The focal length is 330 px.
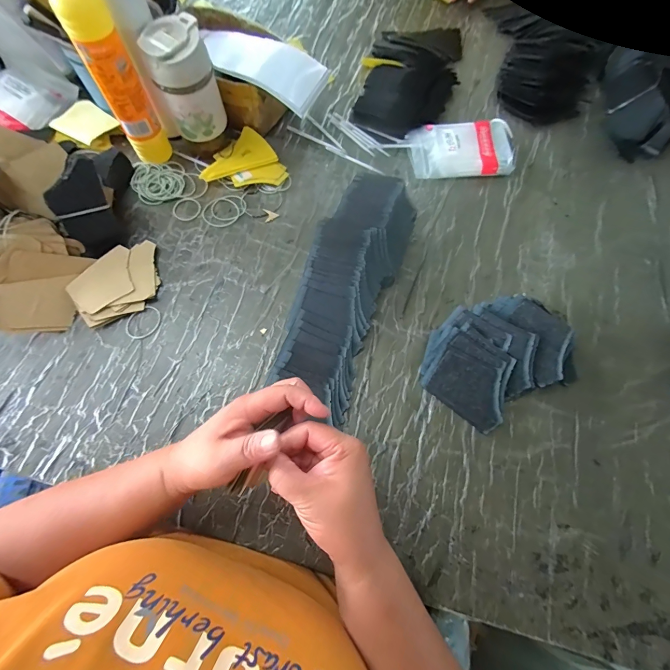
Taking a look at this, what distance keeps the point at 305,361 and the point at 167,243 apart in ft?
0.910

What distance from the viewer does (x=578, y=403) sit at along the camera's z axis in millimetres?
429

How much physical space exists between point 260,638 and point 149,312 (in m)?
0.388

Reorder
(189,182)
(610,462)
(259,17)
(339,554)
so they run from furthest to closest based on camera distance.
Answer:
(259,17) > (189,182) > (610,462) > (339,554)

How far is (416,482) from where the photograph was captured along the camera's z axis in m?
0.388

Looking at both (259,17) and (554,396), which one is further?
(259,17)

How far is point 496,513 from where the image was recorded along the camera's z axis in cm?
38.0

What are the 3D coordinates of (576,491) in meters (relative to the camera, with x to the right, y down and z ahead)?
(0.287, 0.186, 0.390)

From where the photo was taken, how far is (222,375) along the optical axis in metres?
0.426

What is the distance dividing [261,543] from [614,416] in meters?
0.459

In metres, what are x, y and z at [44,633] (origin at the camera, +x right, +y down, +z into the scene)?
(-0.156, 0.160, 0.176)

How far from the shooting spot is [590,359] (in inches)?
17.88

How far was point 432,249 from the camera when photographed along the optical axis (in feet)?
1.653

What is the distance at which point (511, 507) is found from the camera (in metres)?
0.383

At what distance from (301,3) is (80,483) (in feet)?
3.022

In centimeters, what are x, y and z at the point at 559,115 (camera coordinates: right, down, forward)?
(41.2, -40.2, 60.3)

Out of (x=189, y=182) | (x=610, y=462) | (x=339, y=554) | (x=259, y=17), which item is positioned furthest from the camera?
(x=259, y=17)

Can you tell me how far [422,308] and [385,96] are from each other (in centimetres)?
40.1

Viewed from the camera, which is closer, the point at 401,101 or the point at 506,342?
the point at 506,342

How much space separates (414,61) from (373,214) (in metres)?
0.352

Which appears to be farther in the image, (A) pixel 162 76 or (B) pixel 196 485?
(A) pixel 162 76

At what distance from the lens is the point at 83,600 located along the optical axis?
19.6cm

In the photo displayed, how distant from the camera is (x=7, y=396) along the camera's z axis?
1.308ft
